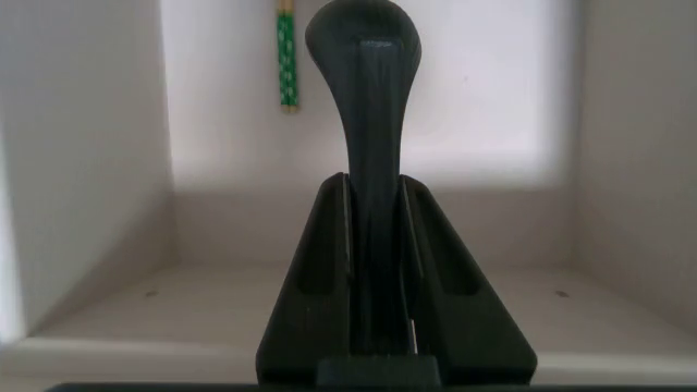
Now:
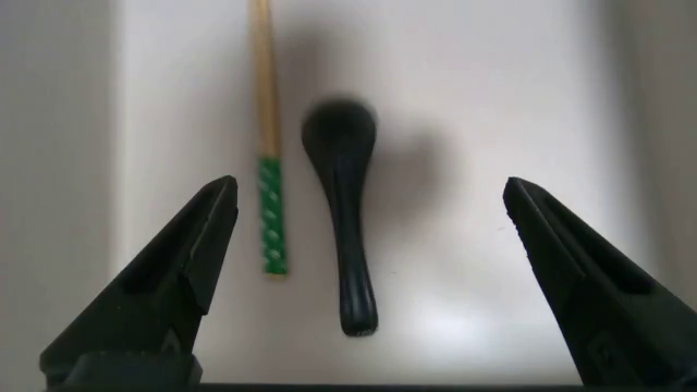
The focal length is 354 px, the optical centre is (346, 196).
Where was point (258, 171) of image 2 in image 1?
[277, 24]
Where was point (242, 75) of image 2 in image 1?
out of view
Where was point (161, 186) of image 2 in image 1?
[197, 31]
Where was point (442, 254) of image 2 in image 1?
[417, 99]
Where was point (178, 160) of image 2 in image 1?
[210, 9]
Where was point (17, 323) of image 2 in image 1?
[112, 117]
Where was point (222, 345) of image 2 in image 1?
[248, 161]
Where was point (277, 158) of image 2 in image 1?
[291, 13]
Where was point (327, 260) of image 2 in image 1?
[329, 100]
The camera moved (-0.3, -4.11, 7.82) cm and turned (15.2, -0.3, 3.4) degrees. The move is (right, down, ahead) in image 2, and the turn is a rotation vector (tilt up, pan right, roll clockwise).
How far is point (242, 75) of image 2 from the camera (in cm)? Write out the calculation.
Same point in image 1: out of view, so can't triangulate
Depth ≈ 23.9 cm
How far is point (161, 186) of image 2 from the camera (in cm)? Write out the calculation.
Same point in image 1: (197, 31)
Lens distortion: small
With the camera's turn undone = (197, 31) rotated by (-15.2, 0.3, -3.4) degrees = (204, 143)
Disparity in x = 204 - 161 = 43 px
Pixels from centre = 204 - 346 = -142 px
Depth = (focal length × move right - pixels from centre × move ahead) / disparity = (354 × (-0.3) - (-142) × 7.82) / 43 = (-106.2 - (-1110.44)) / 43 = 1004.24 / 43 = 23.4 cm
